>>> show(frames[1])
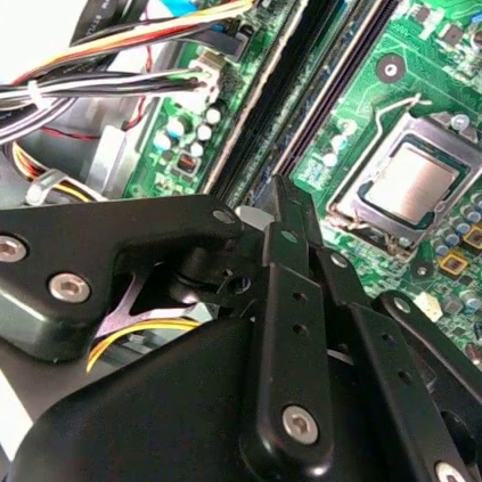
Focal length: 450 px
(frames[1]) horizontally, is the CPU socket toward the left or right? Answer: Right.
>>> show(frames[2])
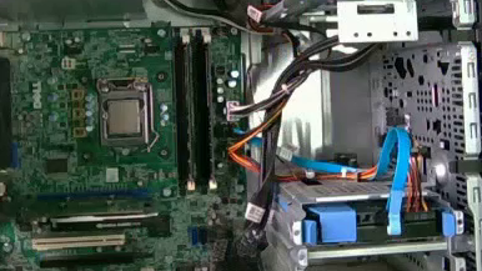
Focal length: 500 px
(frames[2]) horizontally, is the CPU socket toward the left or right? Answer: Left.
